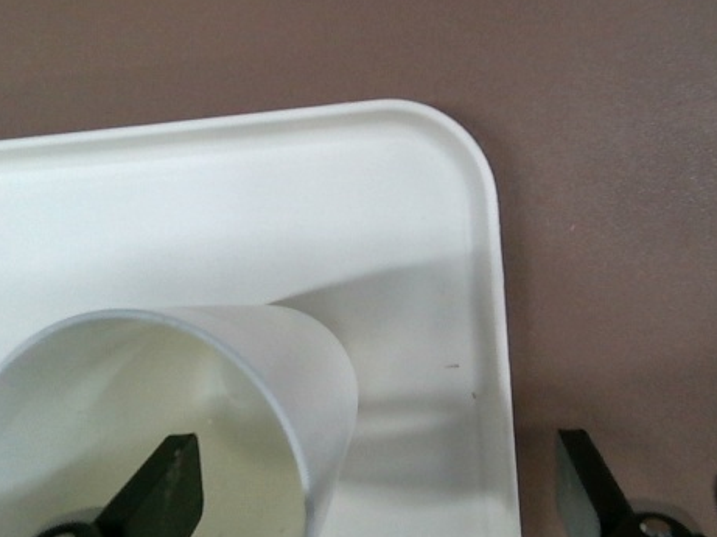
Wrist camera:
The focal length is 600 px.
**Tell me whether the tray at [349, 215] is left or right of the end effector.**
left

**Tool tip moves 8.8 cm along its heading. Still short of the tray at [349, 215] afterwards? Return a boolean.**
false

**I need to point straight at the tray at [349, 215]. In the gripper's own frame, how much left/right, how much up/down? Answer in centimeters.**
left by 1.1 cm, up by 5.8 cm

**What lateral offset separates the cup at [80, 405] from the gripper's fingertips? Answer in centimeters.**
left by 7.7 cm

